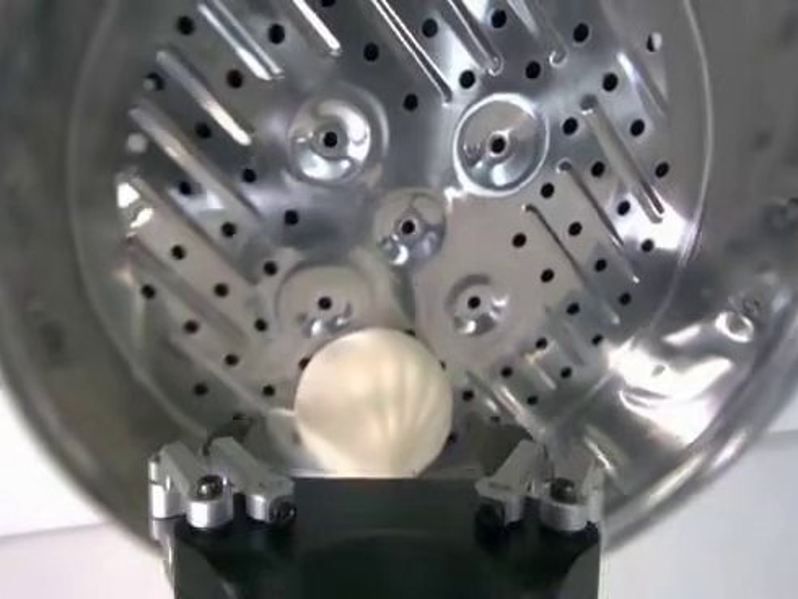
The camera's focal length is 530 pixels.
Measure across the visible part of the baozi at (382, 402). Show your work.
True size ~ 7.8 cm
Edge pixels: (295, 402), (451, 402)
Size in the image = 451 - 295 = 156 px
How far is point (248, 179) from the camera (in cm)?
22.5
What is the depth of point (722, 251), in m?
0.24
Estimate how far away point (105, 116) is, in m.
0.20
